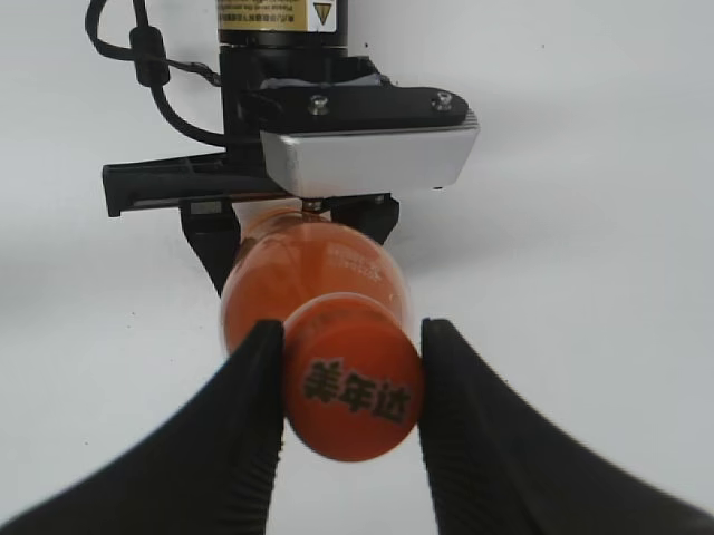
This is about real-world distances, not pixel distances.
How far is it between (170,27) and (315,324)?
0.886 ft

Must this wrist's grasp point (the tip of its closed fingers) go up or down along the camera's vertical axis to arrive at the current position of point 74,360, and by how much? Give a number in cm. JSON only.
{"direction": "down", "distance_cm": 3.9}

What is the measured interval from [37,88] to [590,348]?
38.5 centimetres

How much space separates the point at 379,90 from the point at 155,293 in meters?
0.208

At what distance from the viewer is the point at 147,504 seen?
0.060 m

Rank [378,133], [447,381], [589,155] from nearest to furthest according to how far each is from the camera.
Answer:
[447,381], [378,133], [589,155]

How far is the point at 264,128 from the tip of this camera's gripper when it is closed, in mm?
91

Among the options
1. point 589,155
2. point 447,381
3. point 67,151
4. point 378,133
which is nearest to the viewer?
point 447,381

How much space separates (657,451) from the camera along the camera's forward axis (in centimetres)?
40.5

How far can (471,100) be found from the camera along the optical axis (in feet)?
1.171

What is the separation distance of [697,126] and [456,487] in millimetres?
397

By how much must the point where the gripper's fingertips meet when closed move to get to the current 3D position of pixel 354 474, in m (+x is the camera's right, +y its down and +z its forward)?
(-0.003, 0.122, 0.241)

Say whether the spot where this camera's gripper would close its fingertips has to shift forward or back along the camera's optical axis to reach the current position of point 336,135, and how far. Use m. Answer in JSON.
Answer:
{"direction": "forward", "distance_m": 0.050}

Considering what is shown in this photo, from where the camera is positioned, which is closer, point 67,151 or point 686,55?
point 67,151

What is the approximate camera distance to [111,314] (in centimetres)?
32.5

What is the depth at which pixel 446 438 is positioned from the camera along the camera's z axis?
93 mm

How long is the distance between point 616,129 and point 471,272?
0.141m

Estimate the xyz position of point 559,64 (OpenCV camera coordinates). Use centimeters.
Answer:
(13.2, -12.4, 36.6)

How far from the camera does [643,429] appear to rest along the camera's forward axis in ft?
1.318

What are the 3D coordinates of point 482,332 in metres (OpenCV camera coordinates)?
(0.083, 0.056, 0.372)

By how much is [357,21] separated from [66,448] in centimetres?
31.1

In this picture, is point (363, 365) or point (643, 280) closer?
point (363, 365)

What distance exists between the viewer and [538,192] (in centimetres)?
37.1

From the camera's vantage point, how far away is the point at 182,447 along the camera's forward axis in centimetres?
7.3

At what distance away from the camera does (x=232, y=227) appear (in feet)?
0.772

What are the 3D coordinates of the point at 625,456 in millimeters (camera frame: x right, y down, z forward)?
(192, 150, 401)

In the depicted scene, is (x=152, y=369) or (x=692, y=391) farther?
(x=692, y=391)
